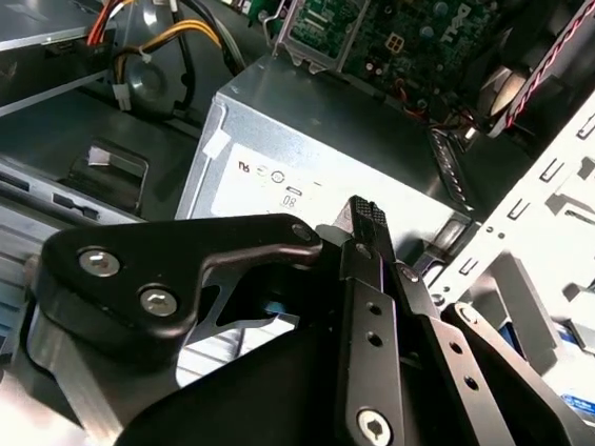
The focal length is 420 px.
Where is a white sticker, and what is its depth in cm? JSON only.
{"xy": [221, 139], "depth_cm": 19.7}
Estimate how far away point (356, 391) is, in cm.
6.9
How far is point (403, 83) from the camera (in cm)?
30.5
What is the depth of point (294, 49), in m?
0.28
